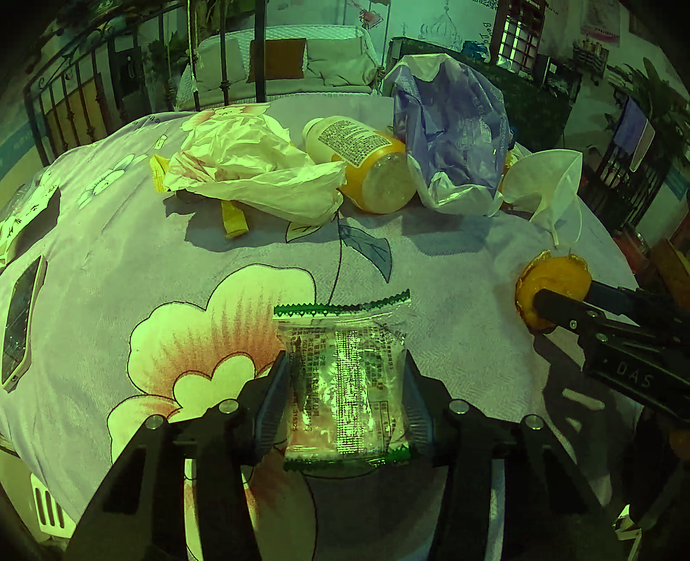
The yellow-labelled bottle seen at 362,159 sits 164 millimetres from the camera.
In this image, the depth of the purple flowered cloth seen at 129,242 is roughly 163 millimetres.
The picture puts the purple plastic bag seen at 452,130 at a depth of 174 millimetres.
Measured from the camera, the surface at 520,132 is 1811 millimetres away.
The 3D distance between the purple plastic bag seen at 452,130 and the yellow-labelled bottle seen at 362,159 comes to 87 millimetres.
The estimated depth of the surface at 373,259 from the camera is 171 millimetres.
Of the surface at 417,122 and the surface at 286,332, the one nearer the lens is the surface at 286,332.
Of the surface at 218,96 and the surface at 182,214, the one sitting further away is the surface at 218,96.
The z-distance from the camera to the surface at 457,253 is 179 millimetres.
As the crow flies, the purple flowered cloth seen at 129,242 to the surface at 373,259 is 198 millimetres.
